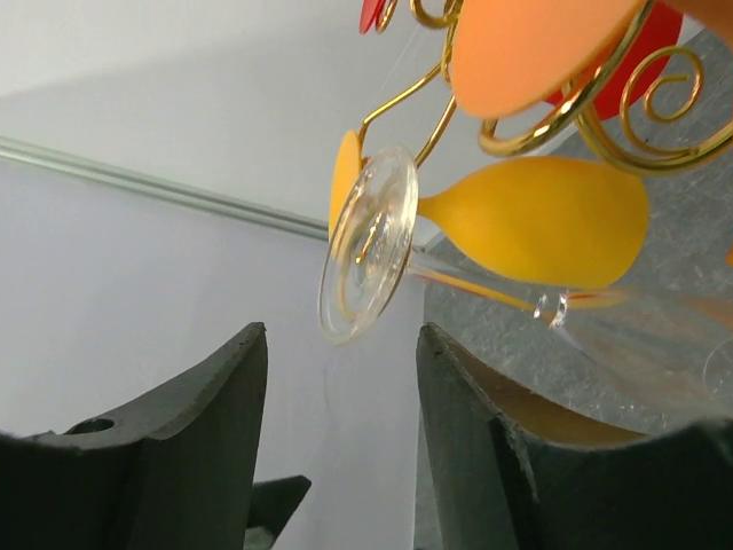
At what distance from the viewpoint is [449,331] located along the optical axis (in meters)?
0.816

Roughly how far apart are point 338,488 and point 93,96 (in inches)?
28.49

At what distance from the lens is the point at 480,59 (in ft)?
0.371

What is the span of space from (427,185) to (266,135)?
271mm

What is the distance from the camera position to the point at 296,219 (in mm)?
947

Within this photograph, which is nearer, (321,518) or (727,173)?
(727,173)

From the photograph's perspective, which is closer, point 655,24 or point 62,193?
point 655,24

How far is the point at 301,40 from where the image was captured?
575mm

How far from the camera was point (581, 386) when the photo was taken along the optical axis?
20.64 inches

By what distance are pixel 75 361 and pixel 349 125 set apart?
55.5 cm

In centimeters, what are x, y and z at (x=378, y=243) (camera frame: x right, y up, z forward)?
(0.4, 1.1, 17.3)

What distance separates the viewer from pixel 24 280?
0.759 m

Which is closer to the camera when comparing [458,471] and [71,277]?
[458,471]

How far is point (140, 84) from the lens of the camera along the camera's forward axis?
2.167 feet

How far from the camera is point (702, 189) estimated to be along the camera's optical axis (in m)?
0.446

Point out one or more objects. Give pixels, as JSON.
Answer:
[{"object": "clear wine glass", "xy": [369, 243]}]

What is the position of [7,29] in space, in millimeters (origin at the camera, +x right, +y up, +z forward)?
(-446, 306, 593)

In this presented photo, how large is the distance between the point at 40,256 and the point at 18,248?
0.112ft
